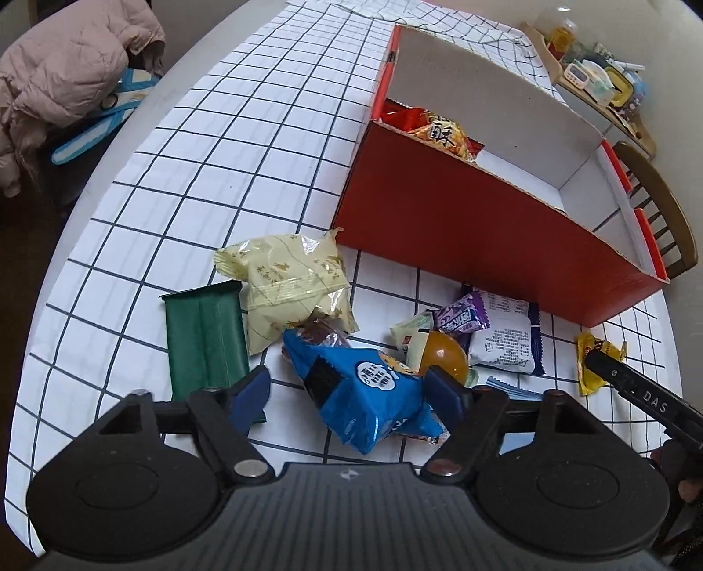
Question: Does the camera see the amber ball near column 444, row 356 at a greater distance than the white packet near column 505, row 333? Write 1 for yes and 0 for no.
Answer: 0

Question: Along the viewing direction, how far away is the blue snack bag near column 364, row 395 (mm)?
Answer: approximately 124mm

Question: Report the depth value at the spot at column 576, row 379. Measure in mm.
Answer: approximately 243mm

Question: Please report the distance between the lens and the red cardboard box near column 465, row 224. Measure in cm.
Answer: approximately 18.9cm

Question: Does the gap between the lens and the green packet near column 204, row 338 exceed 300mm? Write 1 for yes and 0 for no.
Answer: 0

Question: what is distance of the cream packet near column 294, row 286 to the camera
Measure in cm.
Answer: approximately 18.1cm

